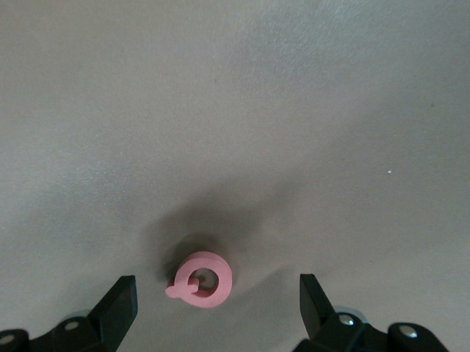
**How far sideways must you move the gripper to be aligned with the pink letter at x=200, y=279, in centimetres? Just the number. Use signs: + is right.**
-1.0

